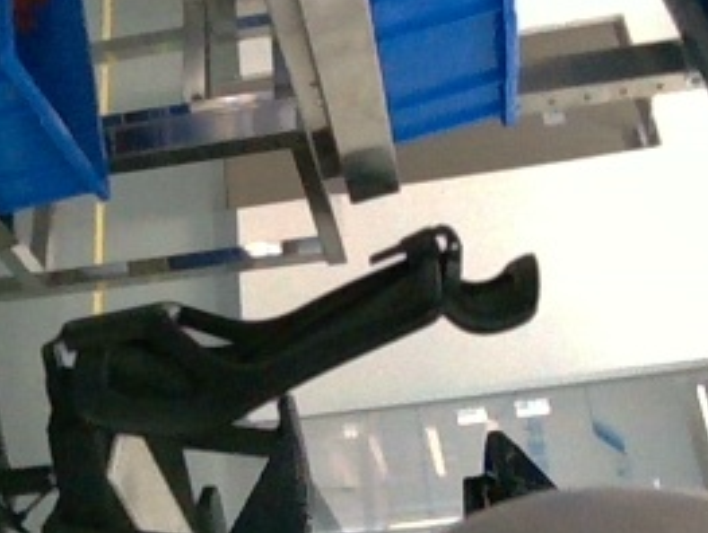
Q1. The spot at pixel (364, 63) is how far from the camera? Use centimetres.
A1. About 123.7 centimetres.

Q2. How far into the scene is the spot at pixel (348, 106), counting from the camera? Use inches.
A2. Depth: 51.8 inches.

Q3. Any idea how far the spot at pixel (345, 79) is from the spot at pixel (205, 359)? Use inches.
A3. Straight line: 29.2 inches.

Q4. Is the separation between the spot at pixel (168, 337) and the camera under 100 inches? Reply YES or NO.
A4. YES

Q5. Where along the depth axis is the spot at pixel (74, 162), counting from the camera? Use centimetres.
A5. It's roughly 145.3 centimetres from the lens.

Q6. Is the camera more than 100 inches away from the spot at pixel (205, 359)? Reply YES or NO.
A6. NO

